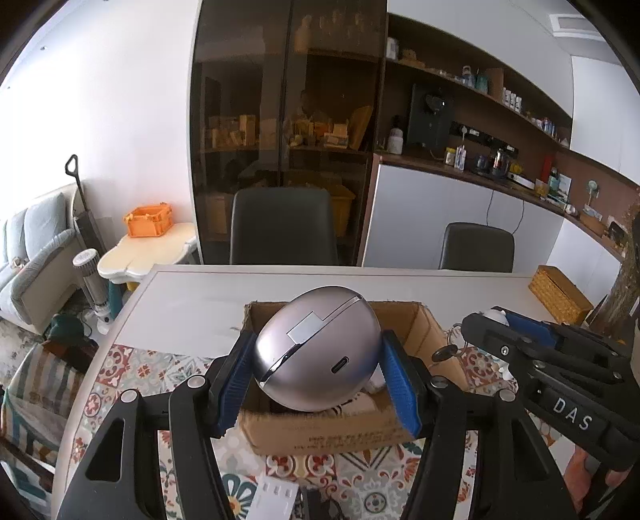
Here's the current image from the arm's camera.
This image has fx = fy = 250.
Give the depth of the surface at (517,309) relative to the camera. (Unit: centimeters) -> It's roughly 54.2 centimeters from the lens.
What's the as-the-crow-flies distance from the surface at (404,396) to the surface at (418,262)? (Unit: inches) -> About 47.6 inches, straight-line.
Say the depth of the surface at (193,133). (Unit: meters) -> Roughly 0.885 meters from the viewpoint.
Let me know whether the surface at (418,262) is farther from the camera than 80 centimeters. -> yes
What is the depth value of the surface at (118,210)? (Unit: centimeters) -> 131.2 centimeters or so.
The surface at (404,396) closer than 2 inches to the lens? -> no
